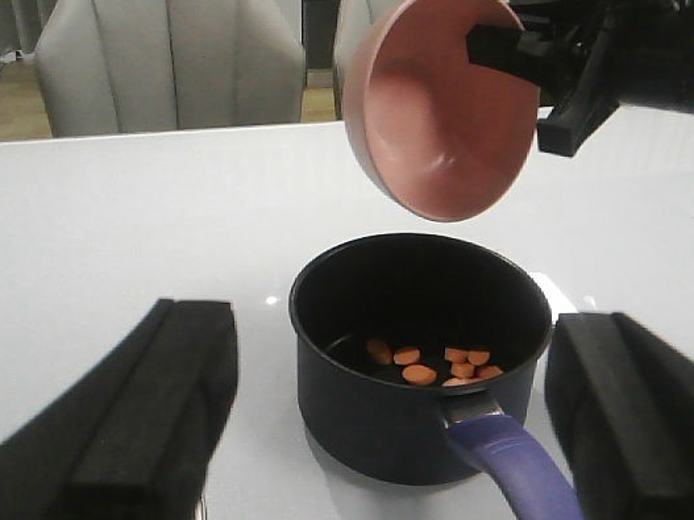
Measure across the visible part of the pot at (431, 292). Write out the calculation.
Physical size ~ 14.8 cm
Opposite edges: (303, 418), (532, 379)
Apparent size = sqrt((532 - 303)**2 + (418 - 379)**2) = 232 px
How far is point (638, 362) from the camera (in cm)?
9.8
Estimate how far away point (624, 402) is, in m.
0.09
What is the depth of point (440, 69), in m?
0.40
